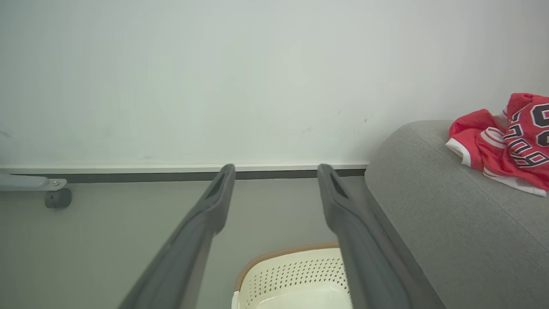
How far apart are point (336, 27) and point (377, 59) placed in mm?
156

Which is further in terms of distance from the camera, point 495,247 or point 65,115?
point 65,115

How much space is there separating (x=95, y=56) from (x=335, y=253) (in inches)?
26.84

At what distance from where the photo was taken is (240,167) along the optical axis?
68.4 centimetres

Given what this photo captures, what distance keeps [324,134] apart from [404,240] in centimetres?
37.2

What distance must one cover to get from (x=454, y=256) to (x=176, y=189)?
0.725 meters

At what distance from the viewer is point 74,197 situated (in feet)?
1.891

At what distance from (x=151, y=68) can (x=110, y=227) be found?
0.424m

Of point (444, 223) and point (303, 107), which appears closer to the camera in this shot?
point (444, 223)

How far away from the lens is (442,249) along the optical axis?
41.3 cm

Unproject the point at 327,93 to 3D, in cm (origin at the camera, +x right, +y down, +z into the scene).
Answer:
(14.7, -19.7, 59.4)

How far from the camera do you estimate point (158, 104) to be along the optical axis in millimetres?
525

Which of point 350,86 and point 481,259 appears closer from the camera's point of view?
point 481,259

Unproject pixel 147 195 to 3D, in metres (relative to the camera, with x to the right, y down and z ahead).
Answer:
(-0.395, 0.101, 0.626)

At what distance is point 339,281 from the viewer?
1.622ft

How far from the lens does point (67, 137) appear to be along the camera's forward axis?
1.728 feet

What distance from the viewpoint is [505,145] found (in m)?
0.377

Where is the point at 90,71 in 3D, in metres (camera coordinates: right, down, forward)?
(-0.422, -0.206, 0.449)

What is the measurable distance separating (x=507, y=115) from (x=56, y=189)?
1.064 m

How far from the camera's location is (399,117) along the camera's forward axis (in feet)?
2.280

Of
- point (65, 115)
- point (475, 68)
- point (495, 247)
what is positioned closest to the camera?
point (495, 247)

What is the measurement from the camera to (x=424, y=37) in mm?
542

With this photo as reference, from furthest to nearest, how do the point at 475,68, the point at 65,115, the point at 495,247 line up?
1. the point at 475,68
2. the point at 65,115
3. the point at 495,247
